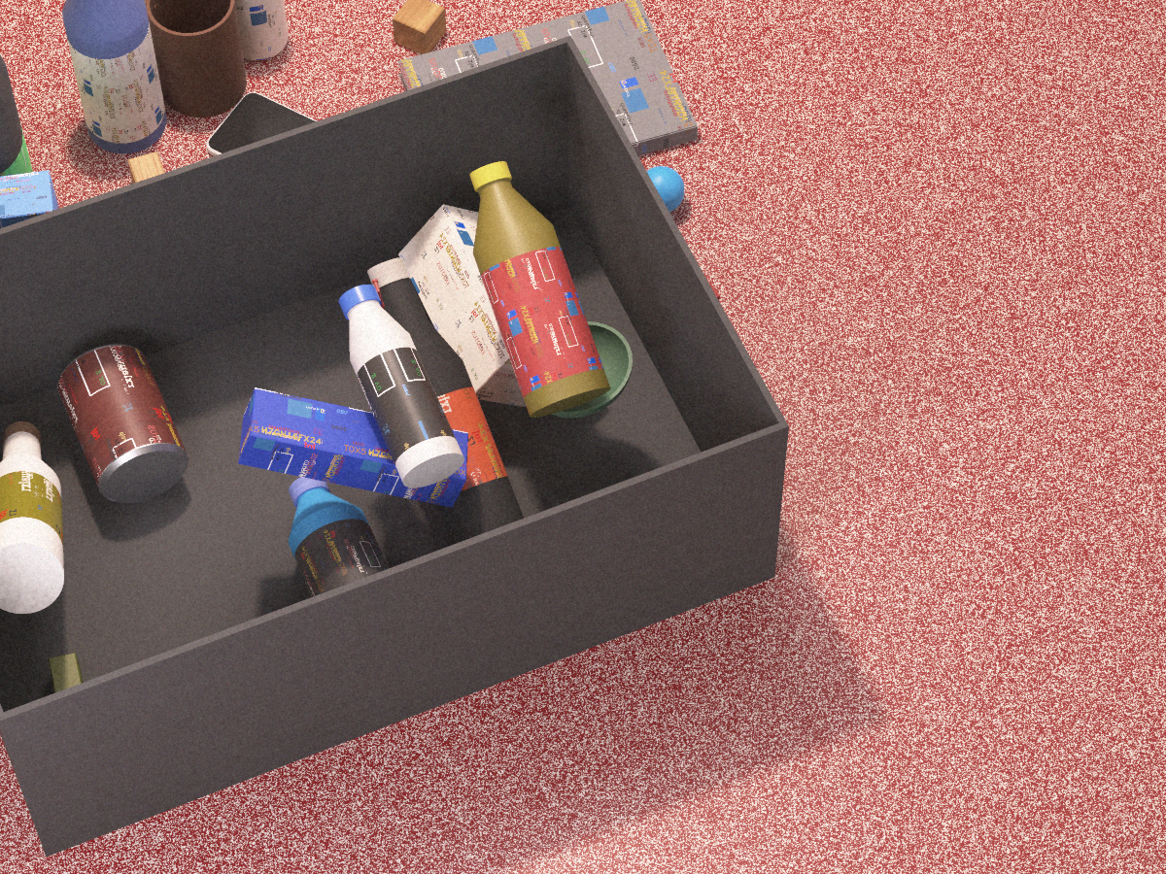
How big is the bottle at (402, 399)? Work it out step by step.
Real size ~ 16.3 cm
Edge pixels: (353, 287), (438, 480)
Size in the image = sqrt((438 - 353)**2 + (480 - 287)**2) = 211 px
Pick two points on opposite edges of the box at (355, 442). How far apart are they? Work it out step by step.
Real size ~ 5.7 cm
Edge pixels: (347, 485), (362, 411)
Size in the image = sqrt((362 - 347)**2 + (485 - 411)**2) = 76 px
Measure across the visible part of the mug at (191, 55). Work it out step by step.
Real size ~ 7.2 cm
Edge pixels: (156, 61), (241, 49)
Size in the image = sqrt((241 - 156)**2 + (61 - 49)**2) = 86 px
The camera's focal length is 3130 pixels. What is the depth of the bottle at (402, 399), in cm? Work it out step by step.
Distance = focal length * real size / size in the image = 3130 * 16.3 / 211 = 241.8 cm
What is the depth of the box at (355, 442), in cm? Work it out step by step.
Distance = focal length * real size / size in the image = 3130 * 5.7 / 76 = 234.8 cm
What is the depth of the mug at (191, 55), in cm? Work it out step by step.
Distance = focal length * real size / size in the image = 3130 * 7.2 / 86 = 262.0 cm
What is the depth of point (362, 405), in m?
2.543
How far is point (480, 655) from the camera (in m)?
2.360
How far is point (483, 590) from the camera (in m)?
2.282
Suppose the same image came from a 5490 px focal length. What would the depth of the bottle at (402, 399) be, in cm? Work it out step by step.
Distance = focal length * real size / size in the image = 5490 * 16.3 / 211 = 424.1 cm
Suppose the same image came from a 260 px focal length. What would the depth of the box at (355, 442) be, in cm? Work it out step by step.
Distance = focal length * real size / size in the image = 260 * 5.7 / 76 = 19.5 cm
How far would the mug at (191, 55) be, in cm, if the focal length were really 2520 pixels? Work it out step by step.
Distance = focal length * real size / size in the image = 2520 * 7.2 / 86 = 211.0 cm
